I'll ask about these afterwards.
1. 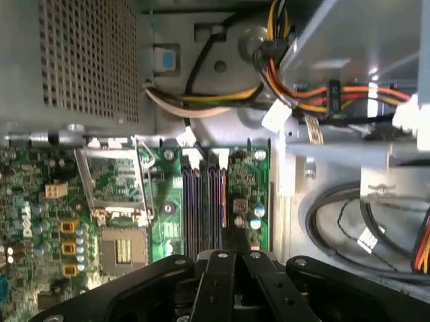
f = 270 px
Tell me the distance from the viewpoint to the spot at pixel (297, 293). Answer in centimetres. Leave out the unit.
8.2

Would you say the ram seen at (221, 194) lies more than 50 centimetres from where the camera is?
no

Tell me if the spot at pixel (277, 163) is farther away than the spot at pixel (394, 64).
yes

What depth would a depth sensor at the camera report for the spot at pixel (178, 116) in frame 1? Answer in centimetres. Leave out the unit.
21.6

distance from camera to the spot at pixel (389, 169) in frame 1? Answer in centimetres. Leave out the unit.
16.1

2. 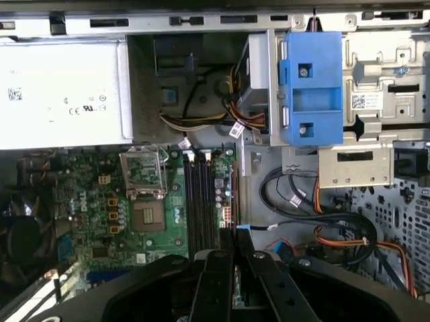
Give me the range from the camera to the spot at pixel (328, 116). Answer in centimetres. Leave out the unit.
19.5

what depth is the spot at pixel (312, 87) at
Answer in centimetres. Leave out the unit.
19.3

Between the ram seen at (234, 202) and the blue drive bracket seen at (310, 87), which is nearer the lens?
blue drive bracket

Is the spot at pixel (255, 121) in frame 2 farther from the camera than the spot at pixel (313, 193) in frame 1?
yes

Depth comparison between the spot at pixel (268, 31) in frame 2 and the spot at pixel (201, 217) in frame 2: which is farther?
spot at pixel (201, 217) in frame 2

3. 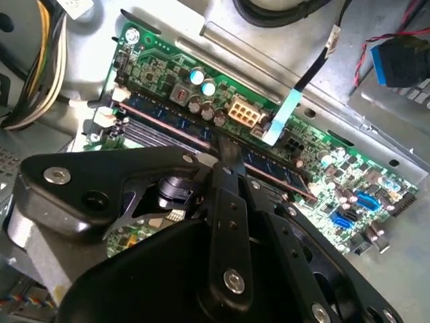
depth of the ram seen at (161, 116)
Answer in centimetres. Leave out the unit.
15.7

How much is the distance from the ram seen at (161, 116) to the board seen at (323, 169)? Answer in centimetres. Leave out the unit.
12.1

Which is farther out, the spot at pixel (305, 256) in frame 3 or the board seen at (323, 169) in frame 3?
board seen at (323, 169) in frame 3

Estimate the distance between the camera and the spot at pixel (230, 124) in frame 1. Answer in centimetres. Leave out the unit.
21.6

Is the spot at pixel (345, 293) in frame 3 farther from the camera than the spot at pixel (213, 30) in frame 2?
no

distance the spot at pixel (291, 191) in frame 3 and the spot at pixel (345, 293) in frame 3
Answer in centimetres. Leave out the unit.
10.8

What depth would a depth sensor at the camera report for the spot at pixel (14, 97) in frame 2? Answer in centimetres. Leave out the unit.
19.8

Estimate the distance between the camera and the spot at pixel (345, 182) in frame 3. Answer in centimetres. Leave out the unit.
20.2

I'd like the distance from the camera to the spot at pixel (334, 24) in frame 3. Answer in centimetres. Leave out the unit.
15.8

